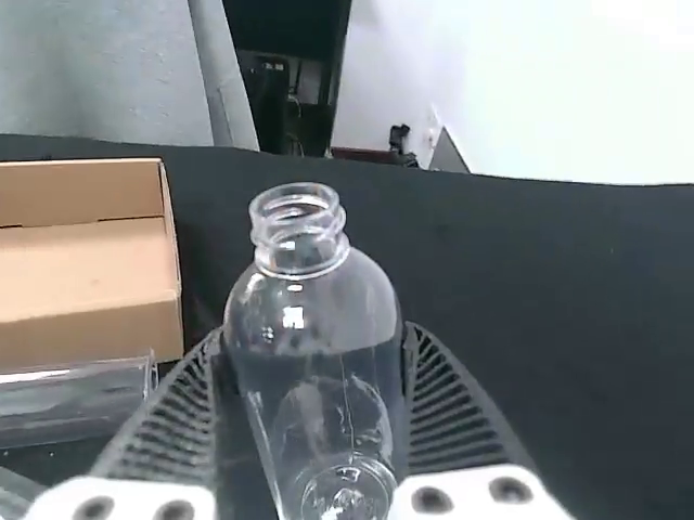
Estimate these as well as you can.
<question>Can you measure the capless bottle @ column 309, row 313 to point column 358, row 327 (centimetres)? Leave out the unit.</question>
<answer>1.2</answer>
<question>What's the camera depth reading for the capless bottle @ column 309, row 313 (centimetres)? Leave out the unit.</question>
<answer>10.9</answer>
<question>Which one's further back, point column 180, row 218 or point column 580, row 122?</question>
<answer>point column 580, row 122</answer>
